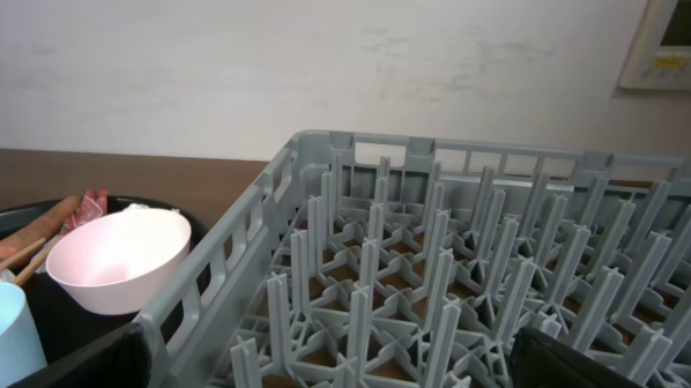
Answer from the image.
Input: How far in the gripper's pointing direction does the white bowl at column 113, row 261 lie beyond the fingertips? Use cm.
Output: 24.0 centimeters
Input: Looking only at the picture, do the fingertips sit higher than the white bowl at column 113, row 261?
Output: no
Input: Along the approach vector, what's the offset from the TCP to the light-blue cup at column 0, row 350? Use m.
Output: 0.080 meters
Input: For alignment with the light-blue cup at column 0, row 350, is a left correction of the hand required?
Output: yes
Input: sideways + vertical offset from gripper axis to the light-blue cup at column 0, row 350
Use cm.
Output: left by 17.9 centimeters; down by 8.6 centimeters
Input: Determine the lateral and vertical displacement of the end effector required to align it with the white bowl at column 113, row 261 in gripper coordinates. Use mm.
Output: left by 211 millimeters; down by 132 millimeters
